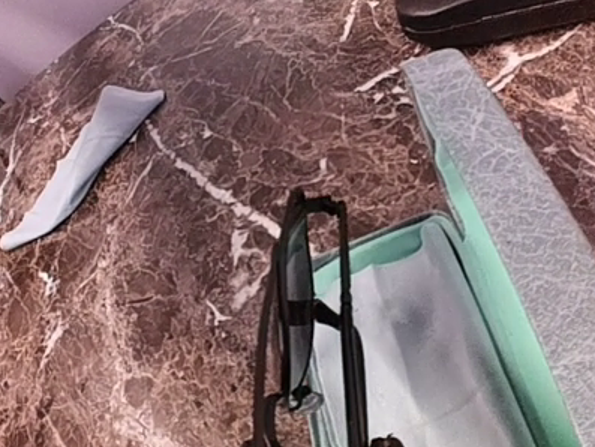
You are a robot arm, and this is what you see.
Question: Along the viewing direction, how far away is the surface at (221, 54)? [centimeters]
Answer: ~36.4 centimeters.

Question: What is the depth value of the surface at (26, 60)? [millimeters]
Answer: ~605 millimeters.

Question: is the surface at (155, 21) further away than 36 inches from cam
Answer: No.

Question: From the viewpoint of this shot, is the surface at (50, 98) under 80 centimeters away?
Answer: Yes.

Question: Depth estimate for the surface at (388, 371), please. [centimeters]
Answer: ~16.7 centimeters.

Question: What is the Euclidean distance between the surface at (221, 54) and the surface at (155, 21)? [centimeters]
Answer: ~16.0 centimeters.

